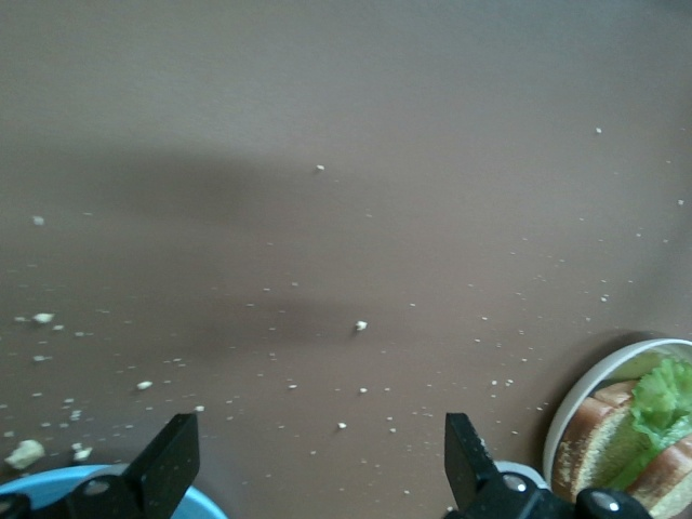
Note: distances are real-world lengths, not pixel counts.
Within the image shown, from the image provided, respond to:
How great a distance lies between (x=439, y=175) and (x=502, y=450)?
9.91 inches

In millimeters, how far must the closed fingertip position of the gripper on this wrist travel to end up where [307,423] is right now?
147

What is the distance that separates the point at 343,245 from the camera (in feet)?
0.890

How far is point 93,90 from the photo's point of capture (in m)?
0.210

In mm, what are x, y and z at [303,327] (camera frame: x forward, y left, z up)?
(279, 31, -42)

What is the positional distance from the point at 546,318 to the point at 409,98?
20.7 cm

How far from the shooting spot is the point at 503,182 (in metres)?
0.292

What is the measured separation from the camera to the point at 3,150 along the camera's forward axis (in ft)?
0.675

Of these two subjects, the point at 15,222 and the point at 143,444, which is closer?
the point at 15,222

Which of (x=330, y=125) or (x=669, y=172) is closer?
(x=330, y=125)

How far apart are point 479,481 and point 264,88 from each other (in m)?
0.214

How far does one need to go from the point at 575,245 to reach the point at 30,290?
366 mm

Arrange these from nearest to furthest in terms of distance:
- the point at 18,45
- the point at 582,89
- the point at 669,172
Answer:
the point at 18,45, the point at 582,89, the point at 669,172

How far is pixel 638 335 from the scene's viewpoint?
37.7 centimetres

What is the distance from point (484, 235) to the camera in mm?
300

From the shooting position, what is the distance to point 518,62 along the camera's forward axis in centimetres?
27.2

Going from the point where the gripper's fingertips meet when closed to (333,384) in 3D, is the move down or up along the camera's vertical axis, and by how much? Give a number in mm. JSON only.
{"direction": "down", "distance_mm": 23}

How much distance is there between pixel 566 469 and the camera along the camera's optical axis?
1.129ft

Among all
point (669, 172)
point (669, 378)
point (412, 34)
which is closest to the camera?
point (412, 34)

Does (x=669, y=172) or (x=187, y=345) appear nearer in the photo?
(x=187, y=345)

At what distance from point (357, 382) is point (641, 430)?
0.258 meters

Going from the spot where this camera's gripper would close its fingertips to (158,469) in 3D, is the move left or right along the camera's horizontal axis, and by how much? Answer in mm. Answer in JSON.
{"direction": "left", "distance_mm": 44}

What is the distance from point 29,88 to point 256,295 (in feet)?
0.512

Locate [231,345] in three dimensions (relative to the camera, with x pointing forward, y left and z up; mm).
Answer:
(267, 75, -52)

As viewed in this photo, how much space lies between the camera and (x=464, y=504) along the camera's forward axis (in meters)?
0.118

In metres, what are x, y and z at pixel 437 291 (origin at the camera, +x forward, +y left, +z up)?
(0.301, -0.063, -0.020)

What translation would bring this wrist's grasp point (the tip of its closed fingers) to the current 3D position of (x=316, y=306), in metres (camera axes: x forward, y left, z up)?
(0.113, 0.012, 0.034)
